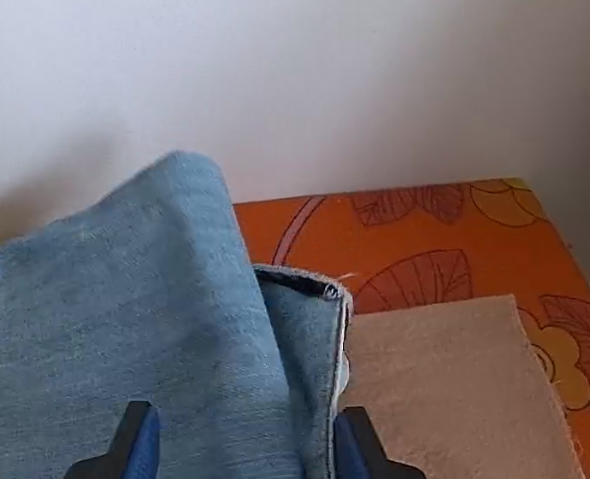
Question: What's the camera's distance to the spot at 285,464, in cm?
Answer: 12.1 cm

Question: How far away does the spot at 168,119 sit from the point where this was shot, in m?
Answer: 0.235 m

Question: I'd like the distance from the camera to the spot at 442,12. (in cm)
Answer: 22.7 cm

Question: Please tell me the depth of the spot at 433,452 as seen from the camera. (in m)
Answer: 0.188 m

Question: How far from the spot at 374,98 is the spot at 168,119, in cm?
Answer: 10.1 cm

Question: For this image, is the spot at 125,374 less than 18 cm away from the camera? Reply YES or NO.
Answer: YES

